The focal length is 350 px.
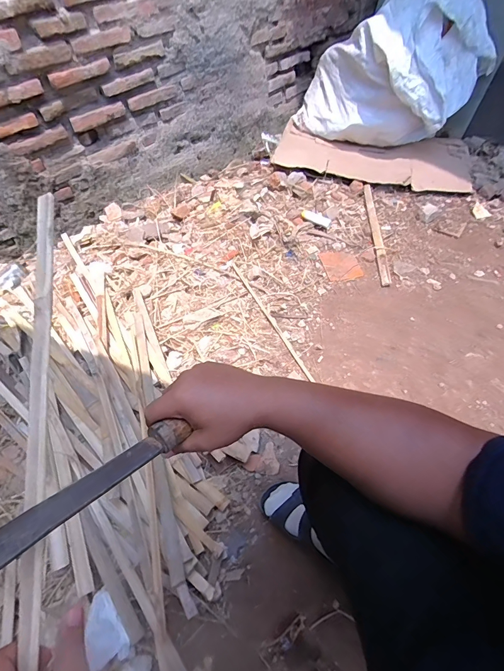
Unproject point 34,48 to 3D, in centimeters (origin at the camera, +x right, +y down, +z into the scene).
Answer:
(-67.7, -89.2, 108.9)

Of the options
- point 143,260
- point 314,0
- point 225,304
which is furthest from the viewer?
point 314,0

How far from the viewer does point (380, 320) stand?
1.091 m

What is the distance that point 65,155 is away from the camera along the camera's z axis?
1.291 m

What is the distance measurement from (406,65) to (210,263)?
1.075 metres

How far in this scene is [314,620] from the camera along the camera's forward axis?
67.5 centimetres

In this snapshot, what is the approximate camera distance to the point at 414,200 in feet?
4.916

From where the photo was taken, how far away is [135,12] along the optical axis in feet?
3.970

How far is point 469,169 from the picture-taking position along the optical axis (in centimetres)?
155.6

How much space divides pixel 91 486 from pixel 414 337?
0.966 metres

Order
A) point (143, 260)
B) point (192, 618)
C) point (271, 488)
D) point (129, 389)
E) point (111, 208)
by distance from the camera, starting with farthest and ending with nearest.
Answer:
point (111, 208) > point (143, 260) > point (129, 389) > point (271, 488) > point (192, 618)

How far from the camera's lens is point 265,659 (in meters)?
0.639

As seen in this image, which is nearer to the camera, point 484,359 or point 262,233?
point 484,359

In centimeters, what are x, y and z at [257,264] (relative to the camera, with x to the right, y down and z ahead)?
(1.9, -25.2, 124.4)

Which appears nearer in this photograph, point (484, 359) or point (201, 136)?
point (484, 359)

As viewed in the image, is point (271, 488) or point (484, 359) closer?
point (271, 488)

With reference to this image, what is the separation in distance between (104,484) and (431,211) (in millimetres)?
1544

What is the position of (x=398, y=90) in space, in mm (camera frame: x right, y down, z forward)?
(592, -989, 1416)

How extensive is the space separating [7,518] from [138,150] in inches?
53.09

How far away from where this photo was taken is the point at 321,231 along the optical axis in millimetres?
1361

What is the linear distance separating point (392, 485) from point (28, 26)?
5.039 feet

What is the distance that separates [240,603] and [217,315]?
731mm

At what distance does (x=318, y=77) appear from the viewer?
1.620 m
